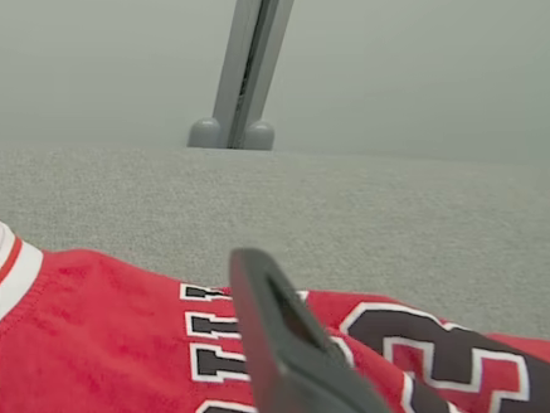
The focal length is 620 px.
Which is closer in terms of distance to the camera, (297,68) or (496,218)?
(496,218)

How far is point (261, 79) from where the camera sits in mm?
759

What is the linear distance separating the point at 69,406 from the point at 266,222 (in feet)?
0.638

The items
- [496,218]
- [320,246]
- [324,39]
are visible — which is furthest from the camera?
[324,39]

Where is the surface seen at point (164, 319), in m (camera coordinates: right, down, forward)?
(-0.040, 0.041, 0.225)

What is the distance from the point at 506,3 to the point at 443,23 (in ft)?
0.247

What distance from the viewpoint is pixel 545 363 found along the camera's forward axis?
244 millimetres

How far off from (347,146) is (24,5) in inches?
17.62

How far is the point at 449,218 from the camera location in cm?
42.4

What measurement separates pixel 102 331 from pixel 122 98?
54.5 cm

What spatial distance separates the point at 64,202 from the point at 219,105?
1.444 ft

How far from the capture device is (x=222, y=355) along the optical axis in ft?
0.713

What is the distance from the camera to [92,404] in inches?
7.60

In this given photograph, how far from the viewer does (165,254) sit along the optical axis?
12.55 inches

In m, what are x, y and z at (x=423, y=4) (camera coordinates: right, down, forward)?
(0.166, -0.232, 0.764)

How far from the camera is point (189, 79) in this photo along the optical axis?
73.2 centimetres

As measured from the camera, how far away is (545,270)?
389 mm

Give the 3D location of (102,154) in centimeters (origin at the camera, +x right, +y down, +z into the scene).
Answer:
(-11.7, -3.5, 41.6)

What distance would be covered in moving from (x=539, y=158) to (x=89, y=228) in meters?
0.774

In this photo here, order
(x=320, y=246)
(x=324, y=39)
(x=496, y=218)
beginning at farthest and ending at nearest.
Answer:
(x=324, y=39)
(x=496, y=218)
(x=320, y=246)

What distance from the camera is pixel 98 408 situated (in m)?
0.193

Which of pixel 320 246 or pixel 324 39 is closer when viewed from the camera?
pixel 320 246
